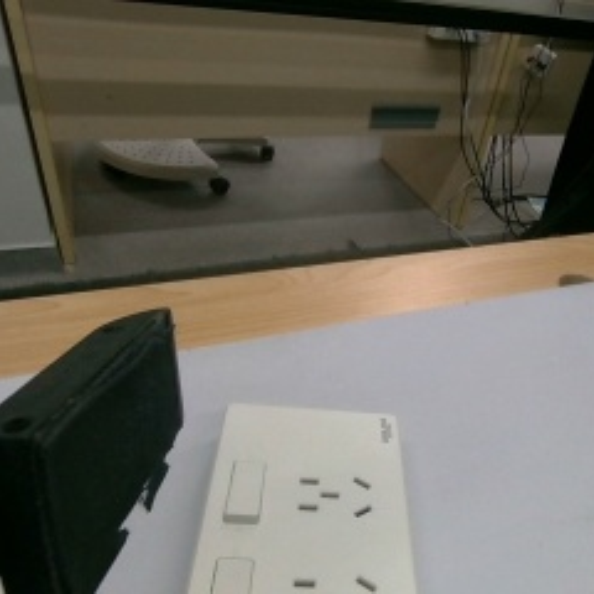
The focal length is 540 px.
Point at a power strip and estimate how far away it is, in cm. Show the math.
Position in the image: (305, 525)
Edge pixels: (209, 498), (404, 498)
Apparent size = 404 - 209 = 195 px
Physical size ≈ 8.2 cm
Depth = focal length × physical size / apparent size = 540 × 8.2 / 195 = 22.7 cm
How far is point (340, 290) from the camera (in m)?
0.420
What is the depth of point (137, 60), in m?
1.156
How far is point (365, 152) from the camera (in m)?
2.281
